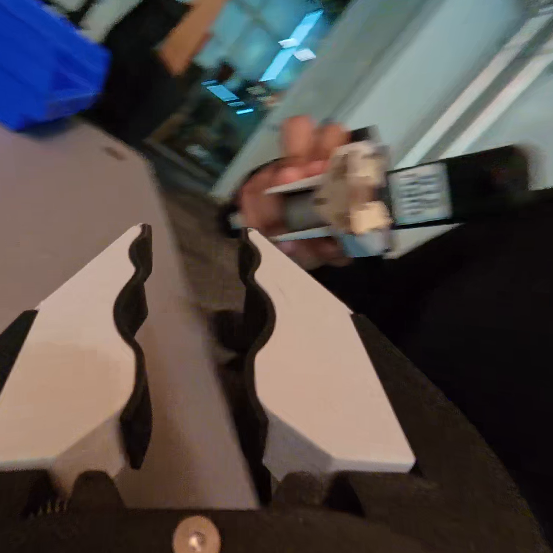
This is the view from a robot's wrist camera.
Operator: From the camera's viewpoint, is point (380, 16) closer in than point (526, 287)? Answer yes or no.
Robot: No
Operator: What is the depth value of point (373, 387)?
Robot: 8.1cm
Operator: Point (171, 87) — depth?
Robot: 235.4cm
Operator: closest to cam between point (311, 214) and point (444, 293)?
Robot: Point (311, 214)
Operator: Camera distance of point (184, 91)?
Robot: 247.5cm
